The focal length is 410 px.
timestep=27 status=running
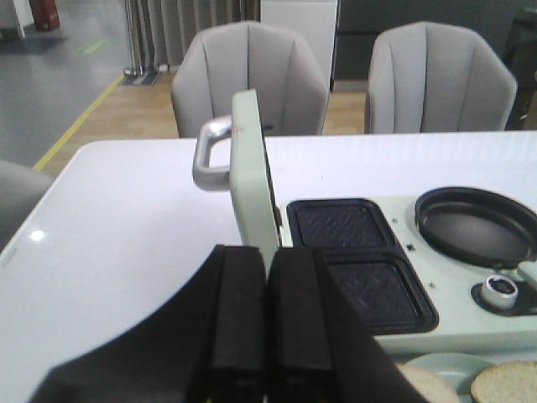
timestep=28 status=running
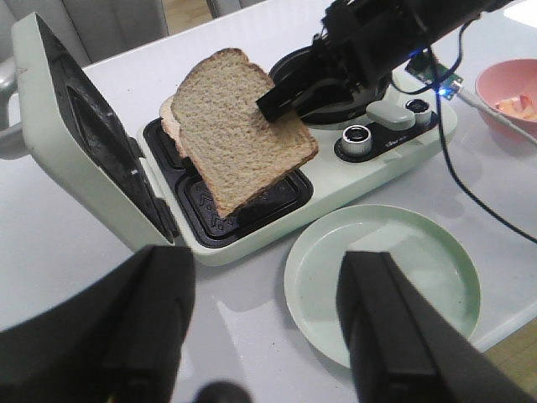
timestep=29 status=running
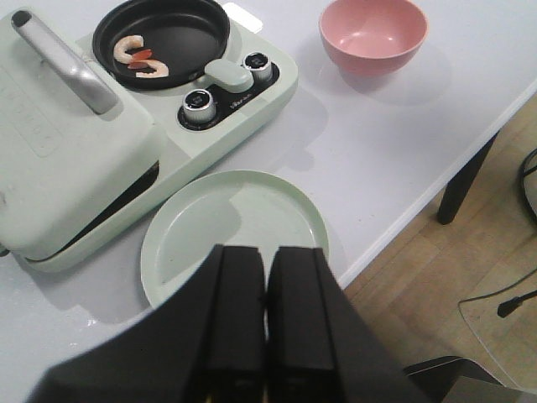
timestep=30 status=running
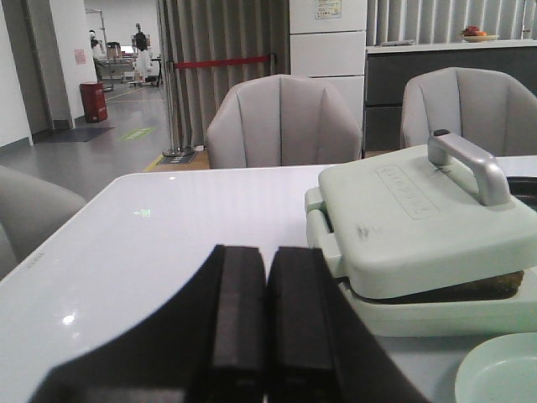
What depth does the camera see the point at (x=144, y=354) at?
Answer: 2.6 inches
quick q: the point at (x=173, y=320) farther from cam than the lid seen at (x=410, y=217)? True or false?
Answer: False
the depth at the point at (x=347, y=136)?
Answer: 49.8 inches
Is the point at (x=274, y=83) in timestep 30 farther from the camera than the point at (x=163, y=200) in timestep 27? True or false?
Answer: True
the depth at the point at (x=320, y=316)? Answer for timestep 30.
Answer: 3.3 inches
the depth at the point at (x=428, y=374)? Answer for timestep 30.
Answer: 13.6 inches
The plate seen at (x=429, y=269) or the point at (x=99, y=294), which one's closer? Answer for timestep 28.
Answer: The point at (x=99, y=294)
